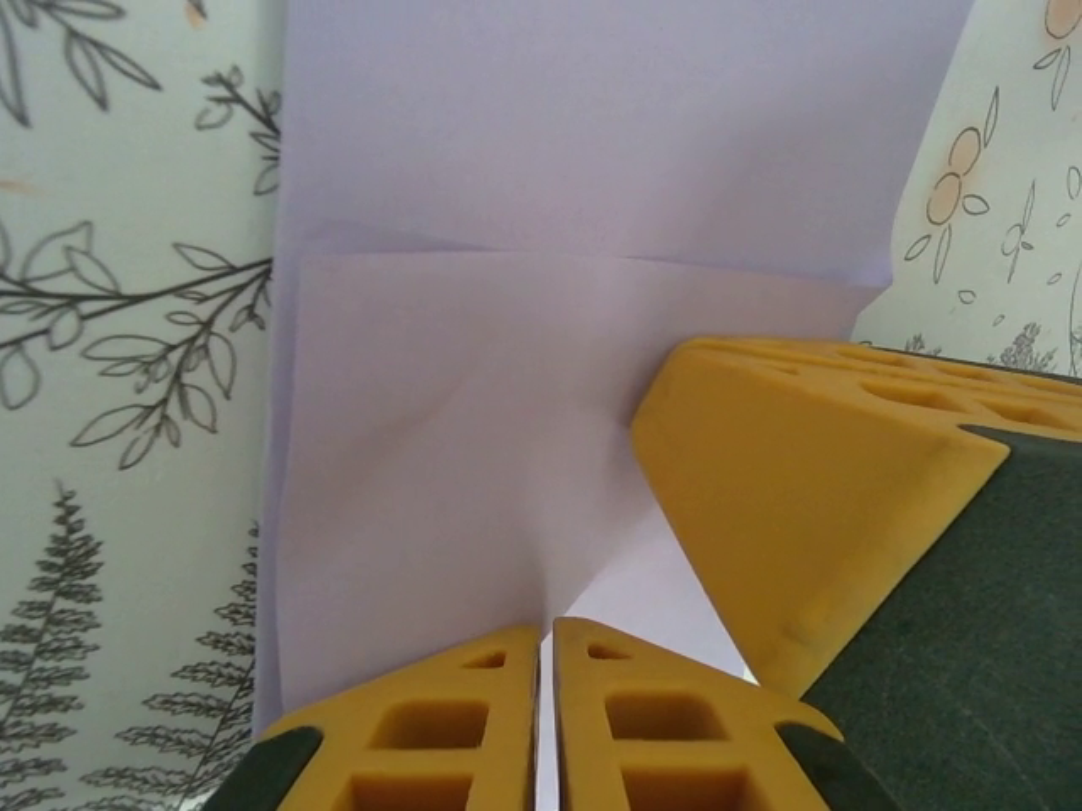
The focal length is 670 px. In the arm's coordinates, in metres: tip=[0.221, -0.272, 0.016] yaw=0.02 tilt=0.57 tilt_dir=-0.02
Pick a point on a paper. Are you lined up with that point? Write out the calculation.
Paper: at (464, 489)
Going straight down, the gripper lands at: (520, 621)
Error right in the image ≈ -0.007 m
Error up in the image ≈ 0.026 m
Image right, in the arm's axes = (cos(yaw), sin(yaw)) = (cos(0.02), sin(0.02)) = (1.000, 0.020)
Image up, in the arm's axes = (-sin(yaw), cos(yaw)) = (-0.020, 1.000)
Move = error right × image right + error up × image up = -0.007 × (1.000, 0.020) + 0.026 × (-0.020, 1.000) = (-0.008, 0.026) m
Target = tip + move = (0.221, -0.272) + (-0.008, 0.026) = (0.213, -0.246) m
Length of the move = √((-0.008)² + 0.026²) = 0.027 m
Lined up (within 0.02 m)? 0.027 ≥ 0.02, so no
